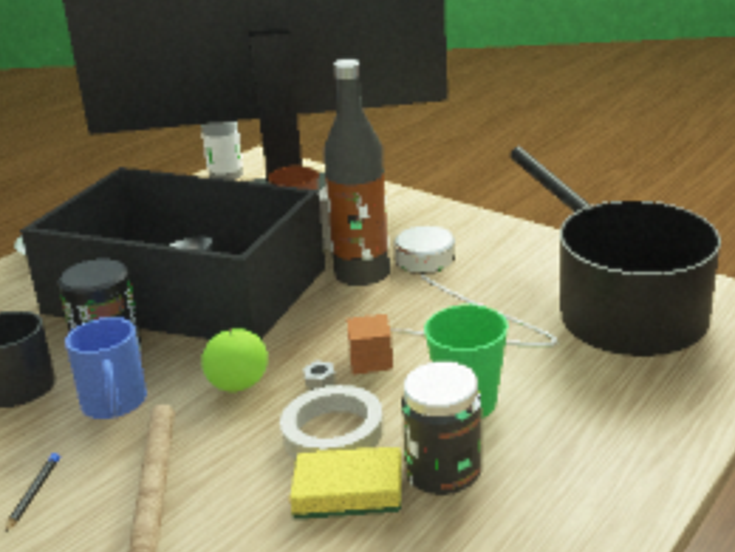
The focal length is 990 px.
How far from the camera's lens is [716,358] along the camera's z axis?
1.151 meters

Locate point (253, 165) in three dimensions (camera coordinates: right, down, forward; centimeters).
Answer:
(-19.2, -19.1, 175.6)

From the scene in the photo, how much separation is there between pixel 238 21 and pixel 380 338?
1.857 ft

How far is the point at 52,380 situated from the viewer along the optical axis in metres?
1.224

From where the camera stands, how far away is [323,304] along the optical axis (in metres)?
1.336

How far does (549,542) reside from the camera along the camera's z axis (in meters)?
0.930

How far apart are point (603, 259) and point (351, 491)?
52.1 cm

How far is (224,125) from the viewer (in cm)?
165.9

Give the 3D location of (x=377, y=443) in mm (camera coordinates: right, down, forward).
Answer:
(13, 174, 1076)

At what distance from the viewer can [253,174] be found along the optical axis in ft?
5.656

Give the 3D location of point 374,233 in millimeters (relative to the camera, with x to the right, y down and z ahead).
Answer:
(11, -57, 1336)

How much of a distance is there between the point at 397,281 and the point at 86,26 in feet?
1.826

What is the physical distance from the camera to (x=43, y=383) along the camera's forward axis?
1.209 meters

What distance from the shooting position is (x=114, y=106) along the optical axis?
150.1 cm

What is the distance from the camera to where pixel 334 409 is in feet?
3.713
